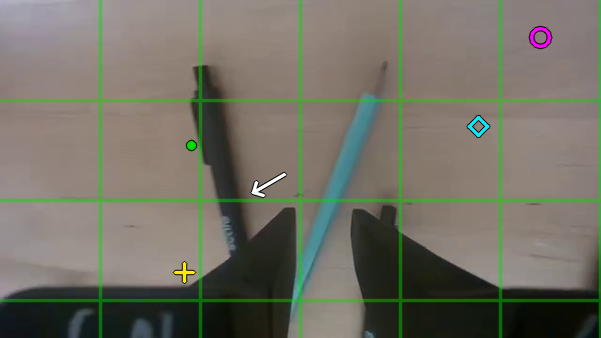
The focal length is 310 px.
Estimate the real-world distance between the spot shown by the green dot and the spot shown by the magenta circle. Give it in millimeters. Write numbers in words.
one hundred forty millimetres
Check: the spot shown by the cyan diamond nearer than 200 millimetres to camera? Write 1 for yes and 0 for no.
1
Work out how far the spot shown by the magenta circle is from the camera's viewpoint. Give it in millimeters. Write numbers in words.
one hundred millimetres
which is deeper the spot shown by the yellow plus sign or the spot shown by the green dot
the spot shown by the yellow plus sign
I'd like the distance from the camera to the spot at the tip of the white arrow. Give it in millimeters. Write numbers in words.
one hundred forty-three millimetres
